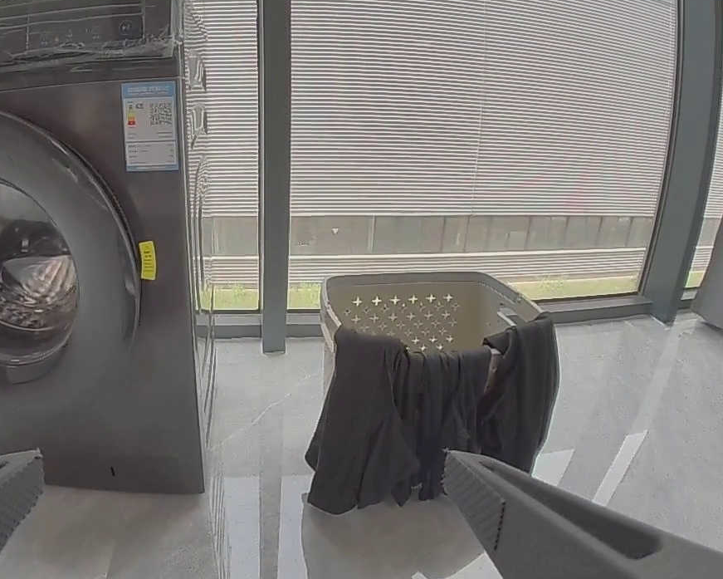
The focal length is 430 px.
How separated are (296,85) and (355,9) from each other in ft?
0.857

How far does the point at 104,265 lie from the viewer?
46.0cm

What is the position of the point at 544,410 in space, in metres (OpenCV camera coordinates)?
(0.320, 0.207, 0.746)

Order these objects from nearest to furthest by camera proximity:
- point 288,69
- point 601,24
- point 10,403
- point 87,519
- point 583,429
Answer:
point 10,403 < point 87,519 < point 288,69 < point 583,429 < point 601,24

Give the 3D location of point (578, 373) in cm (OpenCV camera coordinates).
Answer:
(63.6, 24.6, 125.3)

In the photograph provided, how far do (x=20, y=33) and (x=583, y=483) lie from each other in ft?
4.043

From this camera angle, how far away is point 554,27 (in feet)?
3.860

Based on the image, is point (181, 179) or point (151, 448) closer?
point (181, 179)

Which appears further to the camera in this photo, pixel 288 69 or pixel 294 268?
pixel 294 268

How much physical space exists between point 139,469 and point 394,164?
100.3cm

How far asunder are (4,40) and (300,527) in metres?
0.866

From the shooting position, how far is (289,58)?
0.896 m

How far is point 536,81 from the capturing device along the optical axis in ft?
4.054

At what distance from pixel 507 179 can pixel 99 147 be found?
3.963 feet

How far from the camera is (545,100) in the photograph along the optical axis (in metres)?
1.269

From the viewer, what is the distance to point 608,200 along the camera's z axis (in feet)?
4.891

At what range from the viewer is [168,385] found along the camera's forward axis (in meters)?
0.594

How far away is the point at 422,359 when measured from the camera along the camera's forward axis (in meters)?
0.666

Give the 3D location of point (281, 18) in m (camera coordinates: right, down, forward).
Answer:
(-0.151, -0.610, 0.853)

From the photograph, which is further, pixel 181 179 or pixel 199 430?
pixel 199 430

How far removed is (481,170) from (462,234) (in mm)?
205

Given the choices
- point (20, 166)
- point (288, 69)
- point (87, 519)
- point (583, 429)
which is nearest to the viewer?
point (20, 166)

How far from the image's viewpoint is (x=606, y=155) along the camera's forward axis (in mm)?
1414
